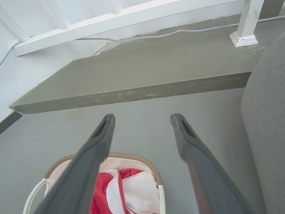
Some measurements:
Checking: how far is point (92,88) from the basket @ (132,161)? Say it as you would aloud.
thirty-six centimetres
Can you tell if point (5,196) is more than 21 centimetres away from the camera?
yep
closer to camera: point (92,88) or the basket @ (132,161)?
the basket @ (132,161)
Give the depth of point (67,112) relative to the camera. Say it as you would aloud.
sixty-four centimetres
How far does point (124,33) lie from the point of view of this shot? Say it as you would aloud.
seventy-five centimetres
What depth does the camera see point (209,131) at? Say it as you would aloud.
forty-four centimetres
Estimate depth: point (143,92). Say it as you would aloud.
fifty-four centimetres
